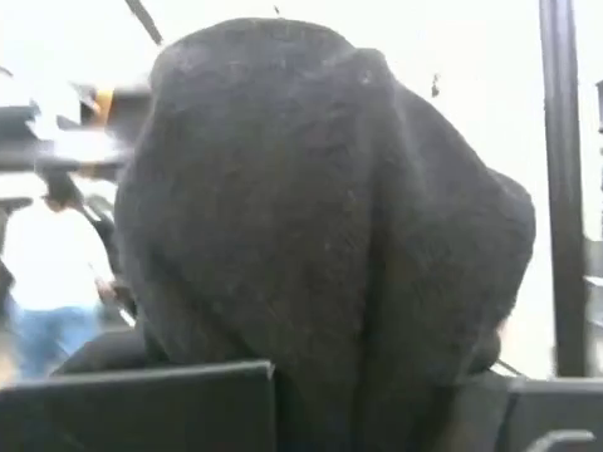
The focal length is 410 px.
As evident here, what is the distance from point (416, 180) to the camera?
0.08 metres

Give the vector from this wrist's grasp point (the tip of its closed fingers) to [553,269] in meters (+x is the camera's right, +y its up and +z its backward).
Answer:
(0.307, -0.034, -0.403)

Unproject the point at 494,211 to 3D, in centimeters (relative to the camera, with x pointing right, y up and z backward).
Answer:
(3.9, 0.3, -8.4)

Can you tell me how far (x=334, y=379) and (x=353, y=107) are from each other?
0.173 feet

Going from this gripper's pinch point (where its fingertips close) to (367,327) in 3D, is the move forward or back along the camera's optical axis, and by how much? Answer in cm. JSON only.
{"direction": "back", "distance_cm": 3.5}

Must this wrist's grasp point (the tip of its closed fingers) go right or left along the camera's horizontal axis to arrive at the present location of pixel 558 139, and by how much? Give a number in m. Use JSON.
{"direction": "right", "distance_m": 0.303}

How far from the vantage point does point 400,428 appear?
0.06m

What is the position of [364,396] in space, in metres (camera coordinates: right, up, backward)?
(0.010, -0.028, -0.067)

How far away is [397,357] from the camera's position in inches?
2.61

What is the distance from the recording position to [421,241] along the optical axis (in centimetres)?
8.0

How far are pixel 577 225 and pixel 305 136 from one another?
1.741ft

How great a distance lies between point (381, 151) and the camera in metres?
0.08

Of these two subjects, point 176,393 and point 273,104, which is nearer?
point 176,393

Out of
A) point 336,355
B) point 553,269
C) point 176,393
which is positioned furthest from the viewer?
point 553,269

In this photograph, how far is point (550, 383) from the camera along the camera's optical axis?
3.6 centimetres

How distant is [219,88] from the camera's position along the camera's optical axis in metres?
0.09

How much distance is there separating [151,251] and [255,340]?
1.19 inches

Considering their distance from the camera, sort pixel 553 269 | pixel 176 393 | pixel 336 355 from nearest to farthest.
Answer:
pixel 176 393 → pixel 336 355 → pixel 553 269

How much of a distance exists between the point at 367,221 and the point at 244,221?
0.97 inches

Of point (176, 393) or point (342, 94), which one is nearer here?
point (176, 393)

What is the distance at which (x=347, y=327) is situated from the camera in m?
0.07

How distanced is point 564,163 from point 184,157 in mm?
537

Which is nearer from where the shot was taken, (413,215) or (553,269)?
(413,215)

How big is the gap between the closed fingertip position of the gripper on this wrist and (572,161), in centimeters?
50.8

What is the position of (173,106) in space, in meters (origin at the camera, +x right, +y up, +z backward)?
(-0.028, 0.026, -0.087)

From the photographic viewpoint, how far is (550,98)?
0.50 m
